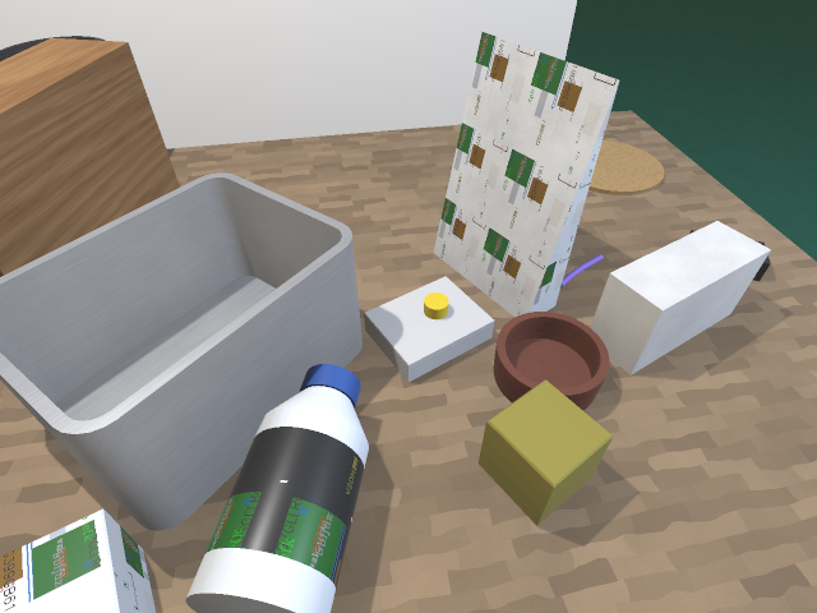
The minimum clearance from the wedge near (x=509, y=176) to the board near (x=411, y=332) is 2.3 centimetres.
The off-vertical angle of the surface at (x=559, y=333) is 2°.
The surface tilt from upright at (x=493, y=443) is 0°.
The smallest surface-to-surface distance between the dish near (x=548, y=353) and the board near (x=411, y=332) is 1.0 centimetres.
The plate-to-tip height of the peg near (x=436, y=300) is 0.9 centimetres.
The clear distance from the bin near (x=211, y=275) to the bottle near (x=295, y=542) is 0.5 centimetres.
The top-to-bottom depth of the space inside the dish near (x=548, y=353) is 1.9 centimetres.
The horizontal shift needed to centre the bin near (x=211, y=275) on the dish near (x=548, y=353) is 19.9 centimetres.
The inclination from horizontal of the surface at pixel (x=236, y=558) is 13°.
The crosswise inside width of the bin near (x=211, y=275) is 10.7 centimetres.
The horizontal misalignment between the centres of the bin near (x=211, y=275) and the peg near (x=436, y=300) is 13.9 centimetres.
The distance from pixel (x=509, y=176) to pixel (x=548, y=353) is 11.1 centimetres.
